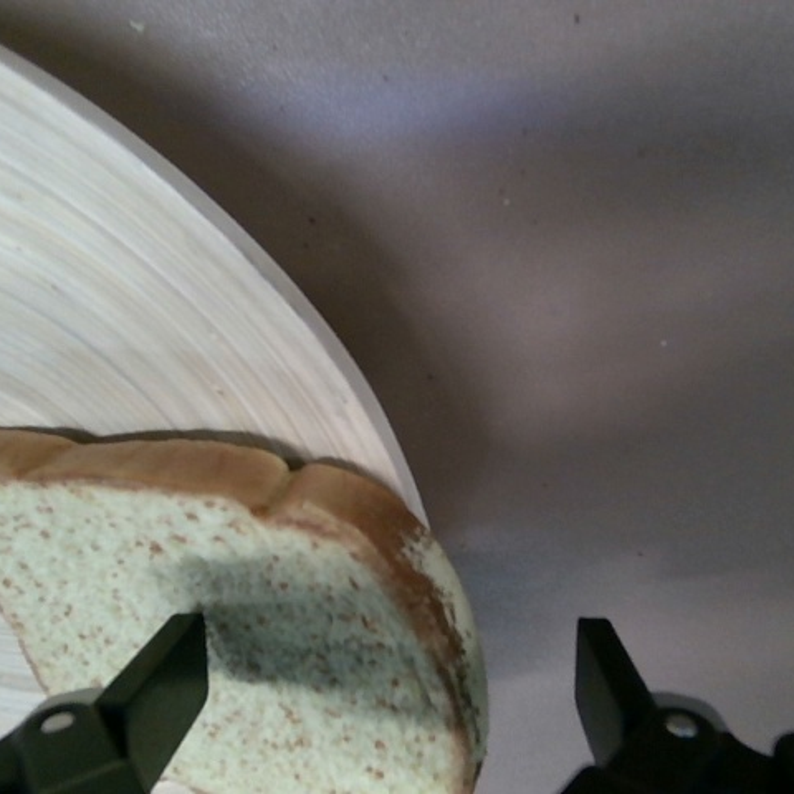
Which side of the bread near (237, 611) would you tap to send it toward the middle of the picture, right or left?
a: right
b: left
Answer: b
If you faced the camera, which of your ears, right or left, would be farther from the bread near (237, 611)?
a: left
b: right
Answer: a
